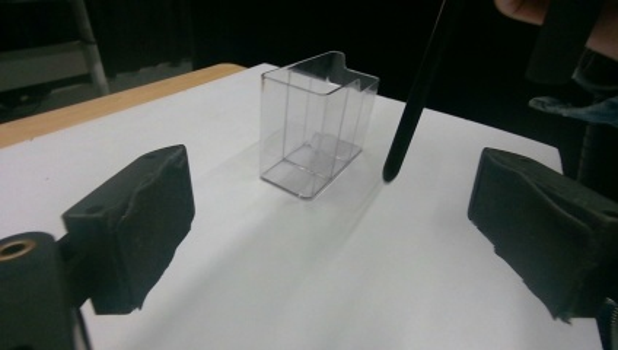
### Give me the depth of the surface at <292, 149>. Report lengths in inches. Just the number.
10.7

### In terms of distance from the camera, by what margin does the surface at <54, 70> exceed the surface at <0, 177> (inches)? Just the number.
45.6

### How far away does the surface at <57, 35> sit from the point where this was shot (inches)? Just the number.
59.2

